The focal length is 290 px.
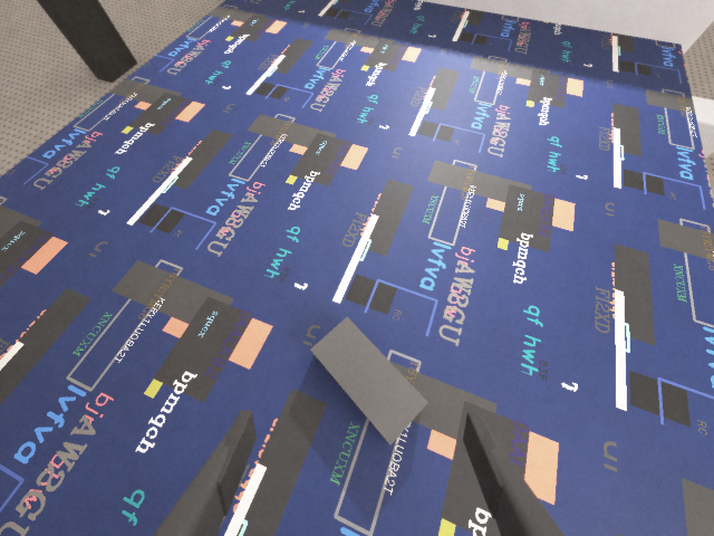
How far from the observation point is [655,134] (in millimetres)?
307

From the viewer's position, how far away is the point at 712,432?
182mm

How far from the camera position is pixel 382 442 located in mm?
181

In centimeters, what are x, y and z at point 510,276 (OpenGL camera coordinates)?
(12.4, -0.7, -23.3)

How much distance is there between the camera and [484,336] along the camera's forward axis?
0.211 metres

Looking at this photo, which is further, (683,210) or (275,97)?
(275,97)

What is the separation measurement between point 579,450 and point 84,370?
0.332m

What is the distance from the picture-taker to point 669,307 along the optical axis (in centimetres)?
22.0

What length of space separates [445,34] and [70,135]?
0.481 m

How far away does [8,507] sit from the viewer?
16.8 centimetres

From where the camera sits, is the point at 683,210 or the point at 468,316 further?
the point at 683,210

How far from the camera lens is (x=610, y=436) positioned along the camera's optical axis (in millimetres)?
182

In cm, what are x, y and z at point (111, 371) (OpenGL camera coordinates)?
(-17.2, -7.2, -20.3)

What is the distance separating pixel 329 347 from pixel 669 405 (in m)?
0.226

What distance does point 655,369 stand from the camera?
200mm

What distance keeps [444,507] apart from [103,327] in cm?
26.3

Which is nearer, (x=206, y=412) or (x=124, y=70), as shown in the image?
(x=206, y=412)
